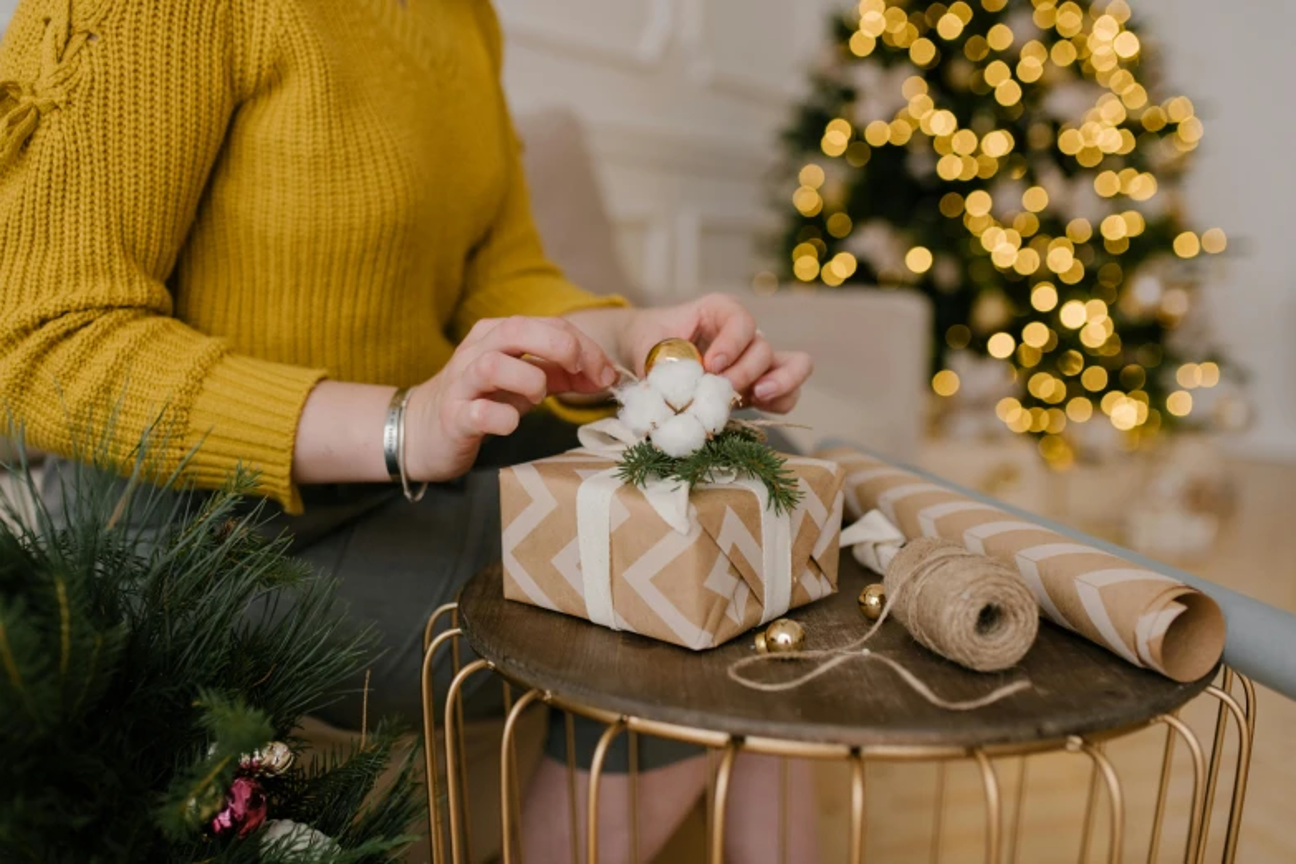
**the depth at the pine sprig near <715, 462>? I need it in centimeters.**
79.3 centimeters.

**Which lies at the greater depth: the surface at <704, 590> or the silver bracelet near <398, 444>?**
The silver bracelet near <398, 444>.

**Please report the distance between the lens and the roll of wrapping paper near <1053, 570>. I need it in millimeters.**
790 millimeters.

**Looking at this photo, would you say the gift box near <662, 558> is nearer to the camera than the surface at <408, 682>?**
Yes.

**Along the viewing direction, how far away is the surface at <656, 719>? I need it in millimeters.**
685 millimeters.

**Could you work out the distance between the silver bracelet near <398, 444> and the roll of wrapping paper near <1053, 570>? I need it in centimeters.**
43.3 centimeters.

